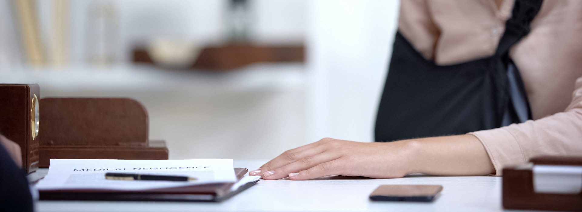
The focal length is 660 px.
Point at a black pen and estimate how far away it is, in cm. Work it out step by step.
Position in the image: (146, 177)
Edges: (105, 176), (195, 179)
Size in pixels = √((195 - 105)² + (179 - 176)²) = 90 px
Real size ≈ 11.7 cm
Depth = focal length × real size / size in pixels = 660 × 11.7 / 90 = 85.8 cm
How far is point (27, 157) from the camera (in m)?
1.004
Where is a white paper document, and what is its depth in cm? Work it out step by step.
Position in the image: (165, 168)
Edges: (36, 185), (233, 171)
Size in pixels = √((233 - 36)² + (185 - 171)²) = 197 px
Real size ≈ 27.4 cm
Depth = focal length × real size / size in pixels = 660 × 27.4 / 197 = 91.8 cm
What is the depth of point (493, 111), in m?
1.392
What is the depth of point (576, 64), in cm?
127.7
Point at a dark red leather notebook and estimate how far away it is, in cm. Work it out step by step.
Position in the image: (158, 194)
Edges: (41, 197), (257, 180)
Size in pixels = √((257 - 41)² + (197 - 180)²) = 217 px
Real size ≈ 26.4 cm
Depth = focal length × real size / size in pixels = 660 × 26.4 / 217 = 80.3 cm
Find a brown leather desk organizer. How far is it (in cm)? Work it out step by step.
Position in the image: (95, 130)
Edges: (42, 127), (164, 141)
Size in pixels = √((164 - 42)² + (141 - 127)²) = 123 px
Real size ≈ 21.1 cm
Depth = focal length × real size / size in pixels = 660 × 21.1 / 123 = 113.2 cm
